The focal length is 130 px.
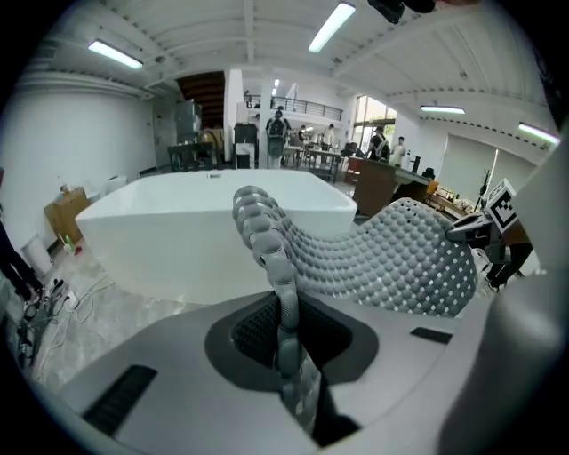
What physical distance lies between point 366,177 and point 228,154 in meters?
3.058

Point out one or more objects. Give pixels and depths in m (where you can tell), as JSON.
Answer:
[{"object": "sheet", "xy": [400, 258]}, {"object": "bathtub", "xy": [204, 231], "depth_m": 0.393}]

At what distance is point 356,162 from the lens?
126.49 inches

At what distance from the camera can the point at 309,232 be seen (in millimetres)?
463

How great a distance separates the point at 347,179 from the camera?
3.723 metres

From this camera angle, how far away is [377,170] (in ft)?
3.662

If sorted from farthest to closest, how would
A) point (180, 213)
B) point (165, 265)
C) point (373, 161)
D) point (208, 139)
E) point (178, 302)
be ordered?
point (208, 139) > point (373, 161) > point (178, 302) > point (165, 265) > point (180, 213)

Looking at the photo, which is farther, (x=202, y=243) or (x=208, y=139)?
(x=208, y=139)

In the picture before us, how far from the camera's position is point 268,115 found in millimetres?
2404

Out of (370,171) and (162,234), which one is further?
(370,171)

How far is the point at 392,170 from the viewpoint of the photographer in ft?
3.113

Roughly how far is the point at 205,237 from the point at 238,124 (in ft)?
10.883

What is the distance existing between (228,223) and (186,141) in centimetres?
344.2

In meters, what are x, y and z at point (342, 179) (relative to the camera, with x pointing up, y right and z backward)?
(1.448, 1.732, -3.813)

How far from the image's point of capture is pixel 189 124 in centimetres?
226.9

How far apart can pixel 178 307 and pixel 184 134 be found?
11.883 feet

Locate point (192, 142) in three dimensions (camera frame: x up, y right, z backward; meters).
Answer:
(1.885, -2.101, -2.374)

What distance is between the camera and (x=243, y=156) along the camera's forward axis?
8.002 feet
